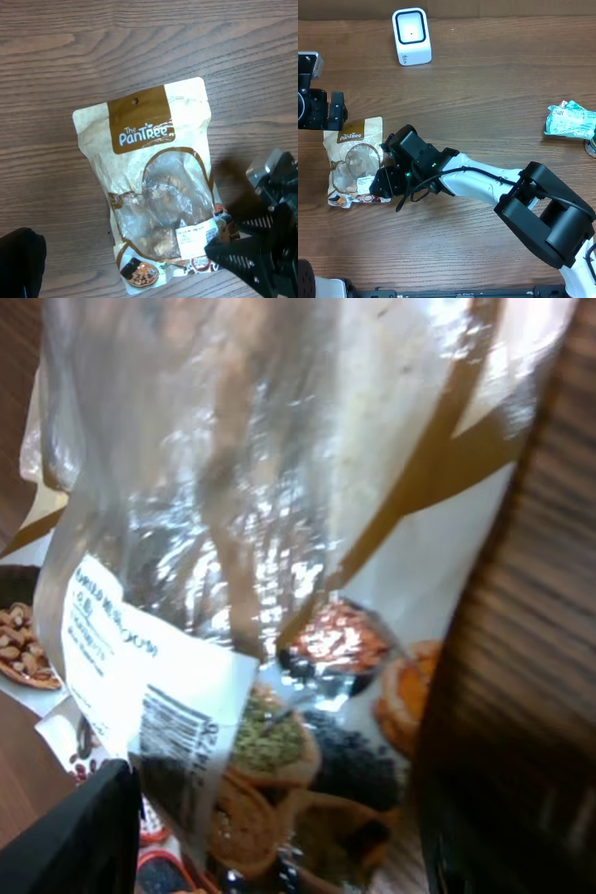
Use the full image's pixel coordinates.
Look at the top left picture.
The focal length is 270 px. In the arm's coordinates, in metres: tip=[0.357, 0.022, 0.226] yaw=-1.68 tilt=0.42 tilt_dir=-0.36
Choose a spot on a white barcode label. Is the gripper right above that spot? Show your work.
White barcode label: at (192, 238)
Where the gripper would land: (148, 170)
Gap right in the picture ~ 0.050 m
Gap up in the picture ~ -0.076 m
Picture right, in the arm's axes = (cos(yaw), sin(yaw)) = (cos(-1.68), sin(-1.68)) = (-0.109, -0.994)
Picture up, in the arm's axes = (-sin(yaw), cos(yaw)) = (0.994, -0.109)
Move = gap right * picture right + gap up * picture up = 0.050 * (-0.109, -0.994) + (-0.076) * (0.994, -0.109) = (-0.081, -0.041) m
Goal = tip + move = (0.357, 0.022) + (-0.081, -0.041) = (0.276, -0.019) m
Distance to move = sqrt((-0.081)**2 + (-0.041)**2) = 0.091 m
Lined up (within 0.02 m)? 0.091 >= 0.02, so no
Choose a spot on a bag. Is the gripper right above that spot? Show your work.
Bag: at (151, 182)
Where the gripper would land: (148, 170)
Gap right in the picture ~ 0.004 m
Gap up in the picture ~ -0.014 m
Picture right, in the arm's axes = (cos(yaw), sin(yaw)) = (cos(-1.68), sin(-1.68)) = (-0.109, -0.994)
Picture up, in the arm's axes = (-sin(yaw), cos(yaw)) = (0.994, -0.109)
Move = gap right * picture right + gap up * picture up = 0.004 * (-0.109, -0.994) + (-0.014) * (0.994, -0.109) = (-0.014, -0.002) m
Goal = tip + move = (0.357, 0.022) + (-0.014, -0.002) = (0.343, 0.020) m
Distance to move = sqrt((-0.014)**2 + (-0.002)**2) = 0.014 m
Lined up (within 0.02 m)? 0.014 < 0.02, so yes
